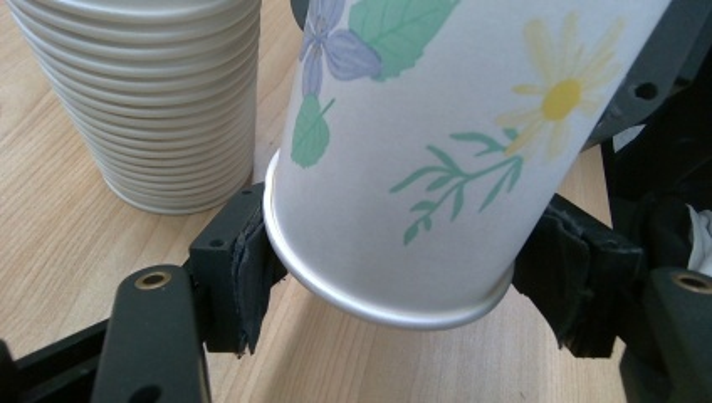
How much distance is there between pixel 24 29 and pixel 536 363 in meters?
0.233

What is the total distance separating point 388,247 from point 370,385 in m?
0.111

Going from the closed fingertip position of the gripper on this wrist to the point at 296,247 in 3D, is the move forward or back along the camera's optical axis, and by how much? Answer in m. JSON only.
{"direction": "back", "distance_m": 0.036}

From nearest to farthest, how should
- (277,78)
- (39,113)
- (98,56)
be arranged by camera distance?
(98,56), (39,113), (277,78)

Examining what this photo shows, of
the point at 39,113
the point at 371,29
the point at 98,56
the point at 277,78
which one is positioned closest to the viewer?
the point at 371,29

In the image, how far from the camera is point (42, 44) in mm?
102

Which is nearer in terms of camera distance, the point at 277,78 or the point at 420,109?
the point at 420,109

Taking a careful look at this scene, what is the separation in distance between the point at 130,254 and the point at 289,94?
0.422 feet

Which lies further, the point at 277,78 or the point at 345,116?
the point at 277,78

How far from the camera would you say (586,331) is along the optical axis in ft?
0.251

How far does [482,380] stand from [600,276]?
11.3cm

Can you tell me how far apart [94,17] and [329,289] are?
0.090 meters

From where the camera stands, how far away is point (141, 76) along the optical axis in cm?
10.6

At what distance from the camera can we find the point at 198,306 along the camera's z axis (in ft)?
0.228

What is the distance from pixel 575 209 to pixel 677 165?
0.359 m

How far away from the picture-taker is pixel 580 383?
17.5 cm

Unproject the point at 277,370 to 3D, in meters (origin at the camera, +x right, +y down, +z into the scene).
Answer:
(-0.032, 0.068, 0.146)

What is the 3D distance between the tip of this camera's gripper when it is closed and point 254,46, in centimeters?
7.4

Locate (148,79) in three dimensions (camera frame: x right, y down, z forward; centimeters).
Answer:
(-6.1, -3.6, 10.7)

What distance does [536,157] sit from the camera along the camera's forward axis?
56 millimetres

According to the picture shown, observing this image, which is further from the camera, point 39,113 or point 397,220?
point 39,113

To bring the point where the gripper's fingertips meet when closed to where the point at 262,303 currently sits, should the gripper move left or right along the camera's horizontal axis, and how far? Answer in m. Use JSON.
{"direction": "left", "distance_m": 0.032}

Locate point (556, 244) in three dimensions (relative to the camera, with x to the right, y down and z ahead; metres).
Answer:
(0.045, 0.010, 0.082)

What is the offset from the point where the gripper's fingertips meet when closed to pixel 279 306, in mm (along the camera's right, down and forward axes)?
(-43, 44, 49)

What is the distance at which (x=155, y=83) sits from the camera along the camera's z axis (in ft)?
0.356

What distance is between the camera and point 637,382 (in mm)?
66

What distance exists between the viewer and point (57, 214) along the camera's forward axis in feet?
0.517
